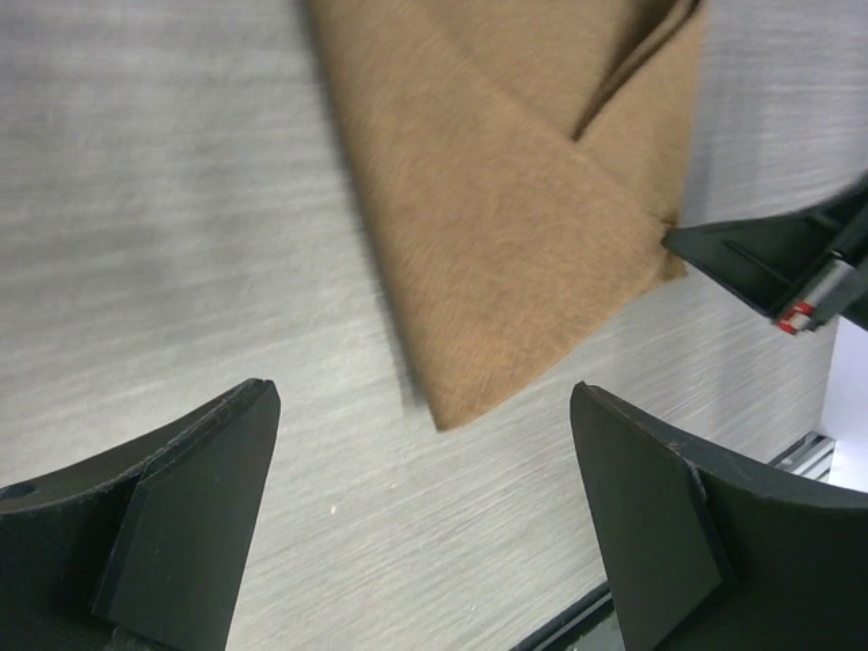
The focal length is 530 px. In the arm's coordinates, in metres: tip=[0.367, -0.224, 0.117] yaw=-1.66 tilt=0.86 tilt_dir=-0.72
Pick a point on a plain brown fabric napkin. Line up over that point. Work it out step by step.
Plain brown fabric napkin: pixel (517, 129)
Going straight down, the gripper lands at: (292, 327)
Error right in the image ~ 0.120 m
Error up in the image ~ 0.091 m
Image right, in the arm's axes = (cos(yaw), sin(yaw)) = (cos(-1.66), sin(-1.66)) = (-0.089, -0.996)
Image up, in the arm's axes = (-sin(yaw), cos(yaw)) = (0.996, -0.089)
Move = error right * image right + error up * image up = 0.120 * (-0.089, -0.996) + 0.091 * (0.996, -0.089) = (0.080, -0.128) m
New position = tip + move = (0.367, -0.224) + (0.080, -0.128) = (0.447, -0.352) m
Length of the move = sqrt(0.080**2 + (-0.128)**2) = 0.151 m
Lined up before moving (within 0.02 m)? 0.151 >= 0.02, so no
